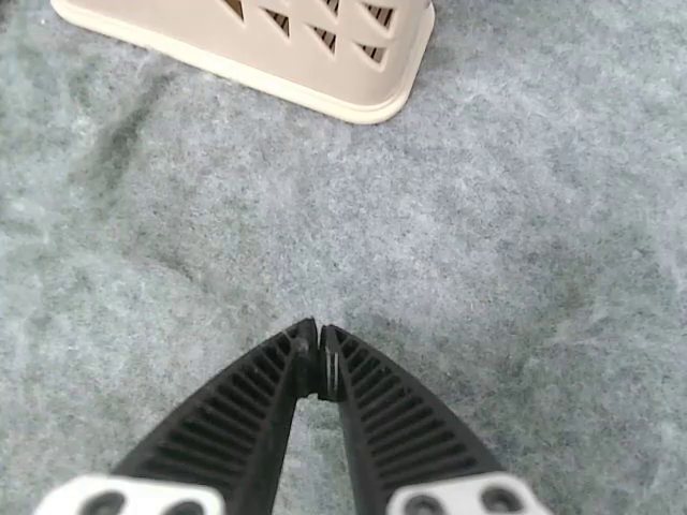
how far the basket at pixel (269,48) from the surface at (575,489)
Around 17.3 cm, point to point.
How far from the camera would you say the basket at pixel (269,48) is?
Around 16.6 cm.
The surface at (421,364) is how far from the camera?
15.8 cm.
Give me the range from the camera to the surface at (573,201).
I'd estimate 18.1 cm.
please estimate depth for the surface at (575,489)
I'd estimate 15.0 cm.
